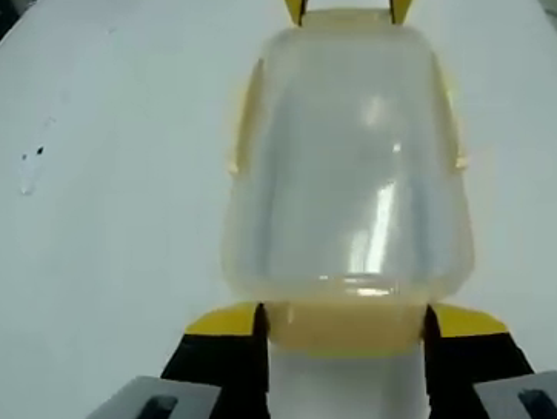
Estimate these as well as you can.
In camera coordinates, the white table at x=71, y=230 has a depth of ten inches.
Between the yellow end latch at x=343, y=335 and pixel x=326, y=133, the more distant from the lens is pixel x=326, y=133.
Given pixel x=299, y=368 and pixel x=362, y=322, the farther one from the lens is pixel x=299, y=368.
In this image, pixel x=100, y=99 is behind pixel x=154, y=372 by roughly five inches.
